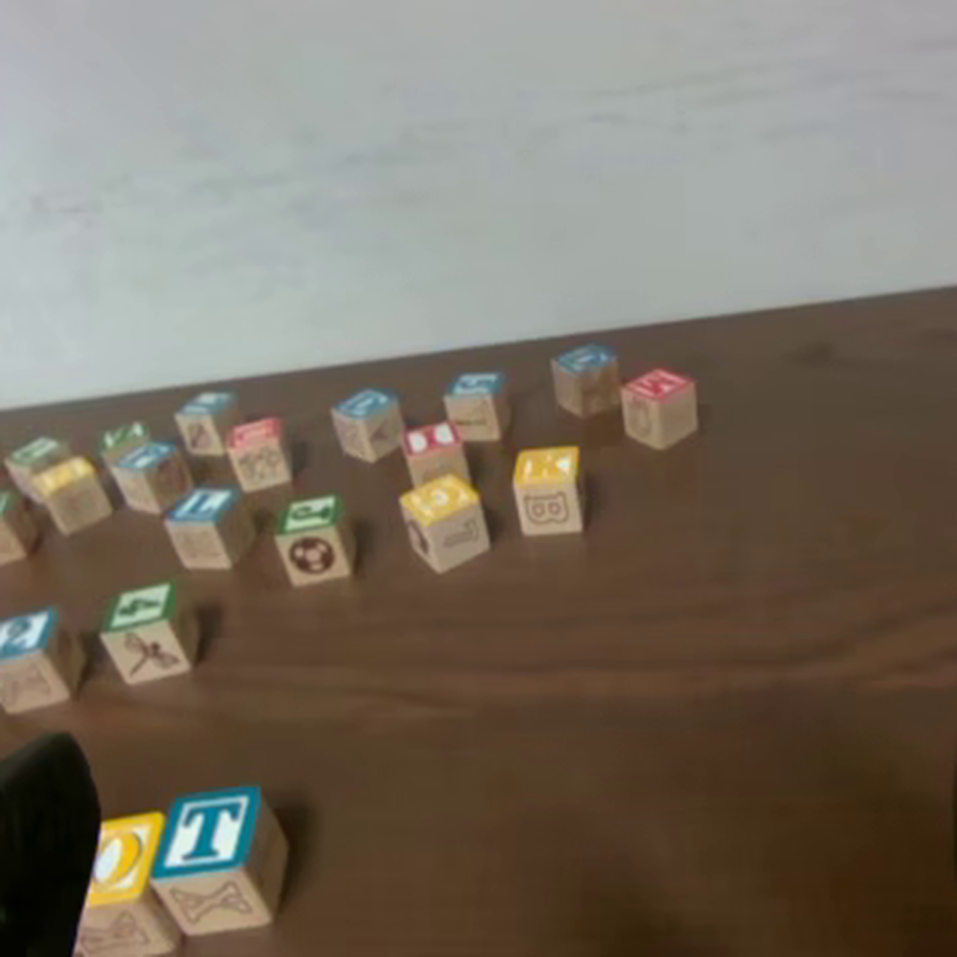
Looking at the image, is the yellow-faced cube at pixel <548, 466> situated on the gripper's left or right?
right
Looking at the image, is the yellow block at pixel <134, 841> situated on the gripper's left or right?
left
How far away along the pointing direction is the yellow-faced cube at pixel <548, 466> from the gripper fingertips?
30.7 cm
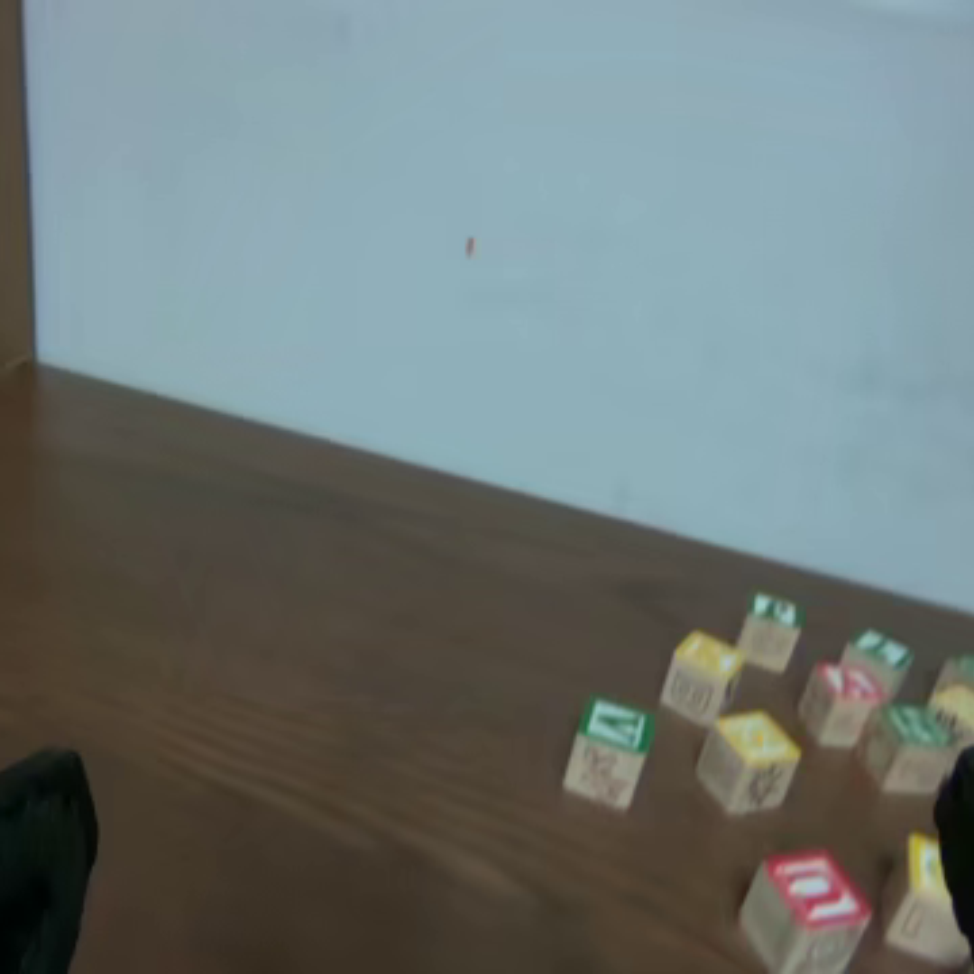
Looking at the image, is the yellow-faced cube at pixel <748, 767> situated on the gripper's left or right?
right
Looking at the image, is the green-lettered cube at pixel <615, 734> situated on the gripper's left or right?
right
How far away along the pointing direction is the green-lettered cube at pixel <615, 734> from the gripper fingertips?
22.0 cm
